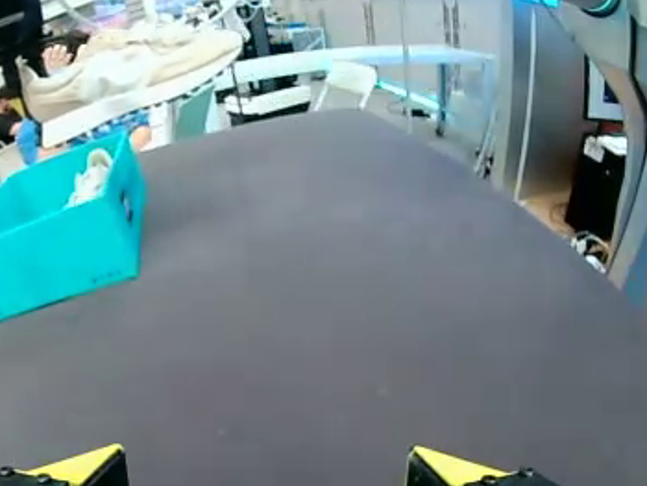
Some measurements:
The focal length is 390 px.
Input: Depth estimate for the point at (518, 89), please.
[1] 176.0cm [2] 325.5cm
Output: 1
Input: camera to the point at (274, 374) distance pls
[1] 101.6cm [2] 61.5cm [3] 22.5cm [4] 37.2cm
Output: 4
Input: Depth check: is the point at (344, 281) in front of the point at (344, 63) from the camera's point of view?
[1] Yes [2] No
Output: 1
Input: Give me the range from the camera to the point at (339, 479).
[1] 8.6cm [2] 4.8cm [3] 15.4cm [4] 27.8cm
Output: 4
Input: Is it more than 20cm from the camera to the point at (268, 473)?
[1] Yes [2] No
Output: 1
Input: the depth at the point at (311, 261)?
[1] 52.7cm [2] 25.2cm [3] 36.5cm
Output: 1
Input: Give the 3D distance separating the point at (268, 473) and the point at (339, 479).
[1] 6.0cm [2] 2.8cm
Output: 1
